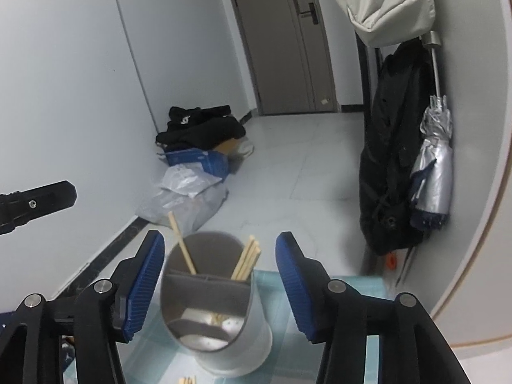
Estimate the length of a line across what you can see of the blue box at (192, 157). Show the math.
Actual span ≈ 40.6 cm
Endpoints: (167, 151), (229, 168)
Span in the image = √((229 - 167)² + (168 - 151)²) = 64 px
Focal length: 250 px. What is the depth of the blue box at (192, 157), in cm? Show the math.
Depth = focal length × actual span / span in the image = 250 × 40.6 / 64 = 158.6 cm
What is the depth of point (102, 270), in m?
1.096
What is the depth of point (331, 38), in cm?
193.8
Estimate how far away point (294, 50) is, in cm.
217.8
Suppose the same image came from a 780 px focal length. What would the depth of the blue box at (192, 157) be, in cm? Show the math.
Depth = focal length × actual span / span in the image = 780 × 40.6 / 64 = 494.8 cm
